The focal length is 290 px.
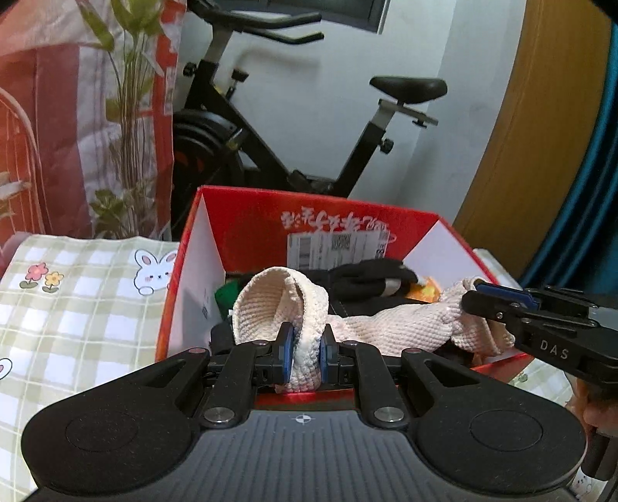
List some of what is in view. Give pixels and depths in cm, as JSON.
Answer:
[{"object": "black exercise bike", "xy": [259, 152], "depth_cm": 90.6}, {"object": "open red box", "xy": [247, 228], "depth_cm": 31.5}, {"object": "cream knitted cloth", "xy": [402, 326], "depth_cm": 18.3}]

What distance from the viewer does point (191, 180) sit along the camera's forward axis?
0.943 meters

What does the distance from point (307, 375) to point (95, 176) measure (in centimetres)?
62.4

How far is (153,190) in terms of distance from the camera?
2.449 ft

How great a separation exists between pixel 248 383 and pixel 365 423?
0.033m

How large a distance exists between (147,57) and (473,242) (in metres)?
0.961

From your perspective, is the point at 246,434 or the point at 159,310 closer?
the point at 246,434

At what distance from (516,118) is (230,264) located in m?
0.678

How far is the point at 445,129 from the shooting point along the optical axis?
866 mm

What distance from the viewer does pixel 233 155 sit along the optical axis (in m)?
0.890

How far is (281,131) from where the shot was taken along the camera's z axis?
1.105 m

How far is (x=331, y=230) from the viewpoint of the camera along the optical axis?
334mm

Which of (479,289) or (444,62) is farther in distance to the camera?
(444,62)

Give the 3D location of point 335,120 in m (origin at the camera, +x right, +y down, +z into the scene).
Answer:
(0.121, -0.571, 1.071)

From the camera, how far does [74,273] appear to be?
29.8cm

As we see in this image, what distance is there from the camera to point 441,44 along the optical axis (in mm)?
815

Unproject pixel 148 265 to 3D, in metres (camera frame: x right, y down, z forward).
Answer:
(-0.212, 0.005, 0.350)

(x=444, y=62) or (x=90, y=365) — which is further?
(x=444, y=62)
